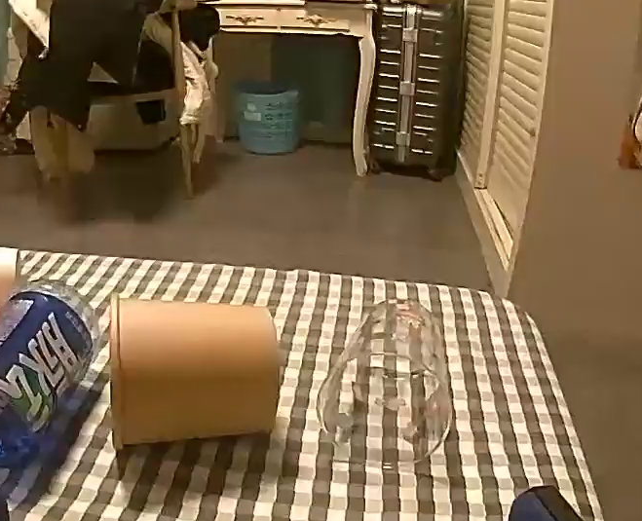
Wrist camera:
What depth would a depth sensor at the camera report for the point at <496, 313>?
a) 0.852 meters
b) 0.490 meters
b
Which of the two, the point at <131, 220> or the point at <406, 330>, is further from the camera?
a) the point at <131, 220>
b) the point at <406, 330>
a
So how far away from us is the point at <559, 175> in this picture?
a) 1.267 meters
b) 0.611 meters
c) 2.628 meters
a
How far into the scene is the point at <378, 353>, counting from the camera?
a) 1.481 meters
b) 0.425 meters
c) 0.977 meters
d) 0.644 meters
b
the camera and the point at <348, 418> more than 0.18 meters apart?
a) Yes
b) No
a
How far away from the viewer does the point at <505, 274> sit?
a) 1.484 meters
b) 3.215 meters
a
